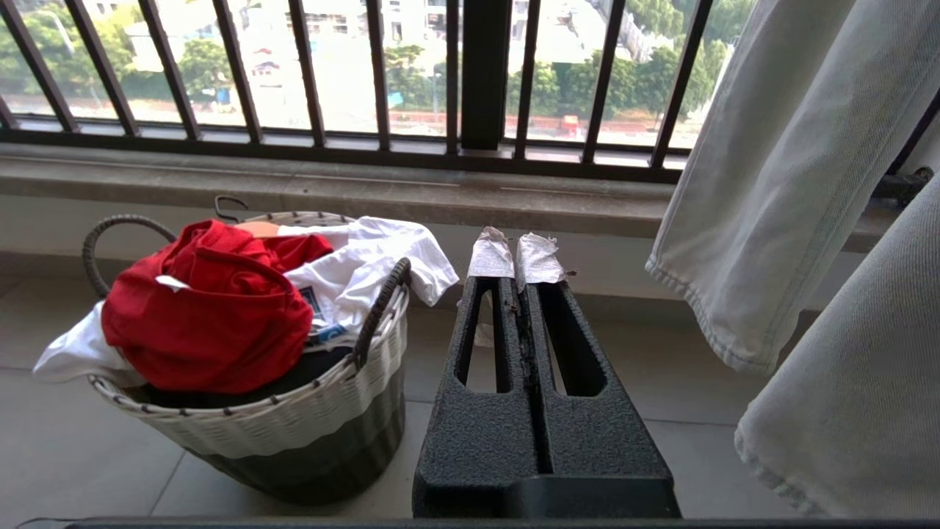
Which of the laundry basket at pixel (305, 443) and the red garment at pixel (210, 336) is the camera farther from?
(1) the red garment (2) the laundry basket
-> 2
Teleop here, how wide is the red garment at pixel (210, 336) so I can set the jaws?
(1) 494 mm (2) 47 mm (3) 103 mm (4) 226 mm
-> 4
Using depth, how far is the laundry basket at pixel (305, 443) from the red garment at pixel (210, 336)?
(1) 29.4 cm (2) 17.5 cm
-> 2
